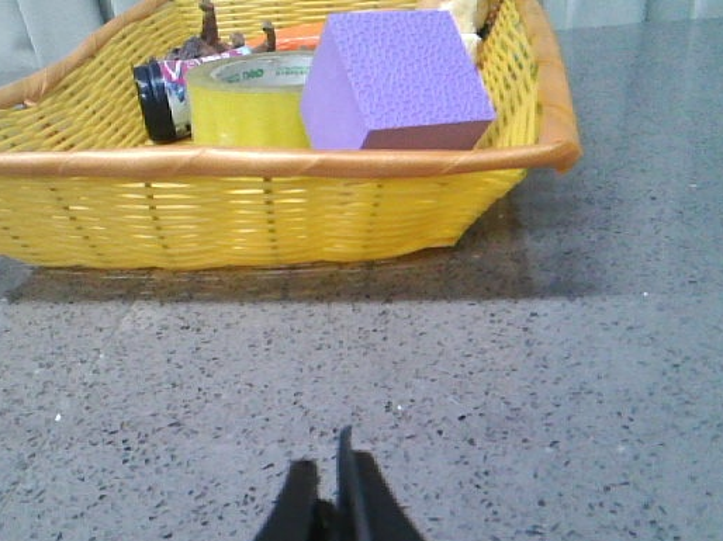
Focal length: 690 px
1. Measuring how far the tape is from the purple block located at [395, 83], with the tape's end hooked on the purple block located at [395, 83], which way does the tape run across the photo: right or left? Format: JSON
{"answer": "left"}
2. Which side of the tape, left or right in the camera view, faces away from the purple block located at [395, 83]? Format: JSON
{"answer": "left"}
